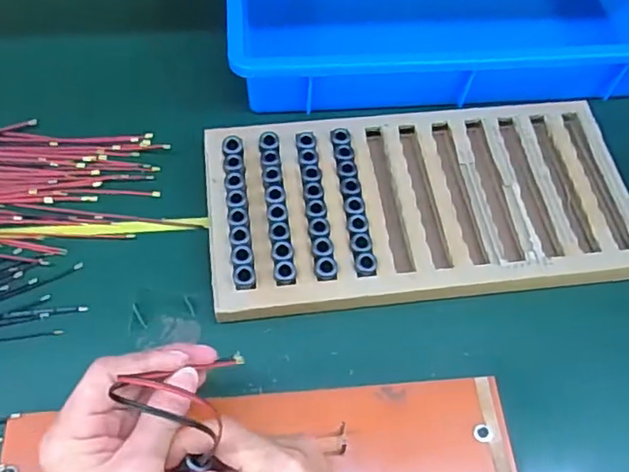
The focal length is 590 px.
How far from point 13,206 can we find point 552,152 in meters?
0.469

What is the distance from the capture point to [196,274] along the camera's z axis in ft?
1.567

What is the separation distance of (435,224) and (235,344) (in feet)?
0.630

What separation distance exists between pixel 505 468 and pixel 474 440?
2.7 centimetres

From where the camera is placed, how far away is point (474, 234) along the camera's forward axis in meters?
0.495

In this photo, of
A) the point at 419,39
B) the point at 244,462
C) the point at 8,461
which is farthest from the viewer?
the point at 419,39

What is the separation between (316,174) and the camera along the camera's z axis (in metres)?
0.491

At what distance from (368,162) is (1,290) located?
1.022ft

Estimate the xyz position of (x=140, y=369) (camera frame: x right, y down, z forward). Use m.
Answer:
(-0.098, 0.075, 0.336)

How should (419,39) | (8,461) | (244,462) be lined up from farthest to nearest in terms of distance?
(419,39), (8,461), (244,462)

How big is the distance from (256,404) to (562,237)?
277 millimetres

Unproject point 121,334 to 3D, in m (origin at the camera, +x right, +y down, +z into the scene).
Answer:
(-0.147, 0.075, 0.453)

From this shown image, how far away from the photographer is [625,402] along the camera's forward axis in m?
0.444

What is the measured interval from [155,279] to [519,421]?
11.67 inches

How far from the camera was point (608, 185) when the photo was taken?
0.508 metres

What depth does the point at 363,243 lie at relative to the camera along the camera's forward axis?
0.461 metres

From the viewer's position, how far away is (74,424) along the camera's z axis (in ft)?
1.078

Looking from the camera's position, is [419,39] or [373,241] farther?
[419,39]

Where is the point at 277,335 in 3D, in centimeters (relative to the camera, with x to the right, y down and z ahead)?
(-2.8, 7.5, 45.0)

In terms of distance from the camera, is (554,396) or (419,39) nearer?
(554,396)

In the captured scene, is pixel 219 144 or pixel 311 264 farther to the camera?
pixel 219 144

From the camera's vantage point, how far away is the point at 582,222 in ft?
1.624

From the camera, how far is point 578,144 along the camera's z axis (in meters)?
0.536
